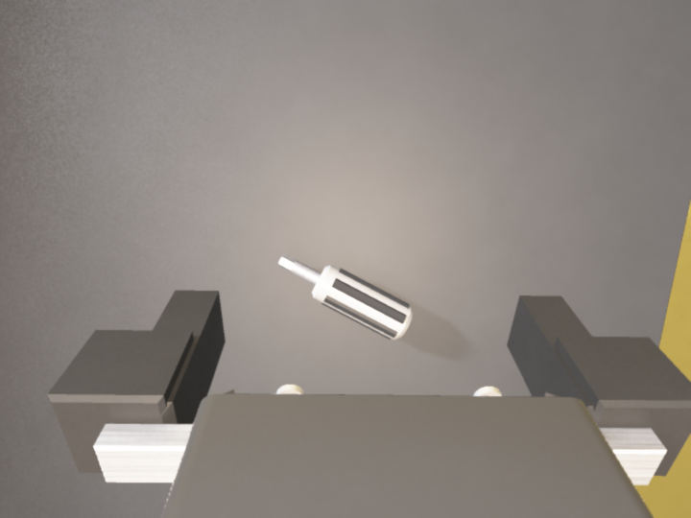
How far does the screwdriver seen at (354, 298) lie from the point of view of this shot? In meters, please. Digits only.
0.316

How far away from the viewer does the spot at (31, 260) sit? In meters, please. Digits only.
0.343

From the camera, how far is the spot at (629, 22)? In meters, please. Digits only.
0.325

